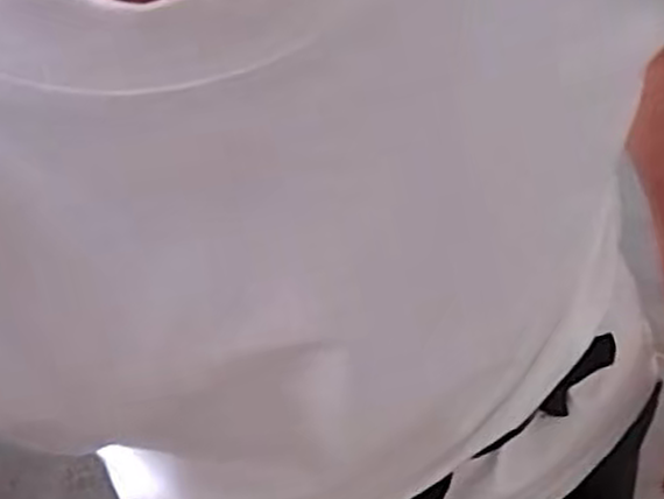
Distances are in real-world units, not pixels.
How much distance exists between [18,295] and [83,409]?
74 millimetres

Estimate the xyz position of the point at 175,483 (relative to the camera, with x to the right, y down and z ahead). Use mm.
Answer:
(-76, 115, 460)

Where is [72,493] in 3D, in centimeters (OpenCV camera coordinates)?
(-42.7, 41.0, 159.1)

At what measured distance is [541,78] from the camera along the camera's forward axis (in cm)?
25.6

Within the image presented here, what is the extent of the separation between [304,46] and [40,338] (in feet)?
0.348

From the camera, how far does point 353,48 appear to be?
8.40 inches

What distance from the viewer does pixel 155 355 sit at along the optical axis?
0.271 meters

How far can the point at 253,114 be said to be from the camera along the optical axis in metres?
0.217

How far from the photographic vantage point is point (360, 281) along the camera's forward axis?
261 mm

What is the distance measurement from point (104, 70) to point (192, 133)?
23mm

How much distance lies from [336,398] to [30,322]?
0.335 feet

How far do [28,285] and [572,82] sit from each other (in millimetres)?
155

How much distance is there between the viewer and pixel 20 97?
0.204 metres

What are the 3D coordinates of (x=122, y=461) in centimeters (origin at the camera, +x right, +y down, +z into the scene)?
(-10.5, 10.9, 48.4)

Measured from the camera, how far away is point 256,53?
206 mm

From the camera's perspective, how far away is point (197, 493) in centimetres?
45.9

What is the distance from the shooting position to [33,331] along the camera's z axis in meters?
0.249
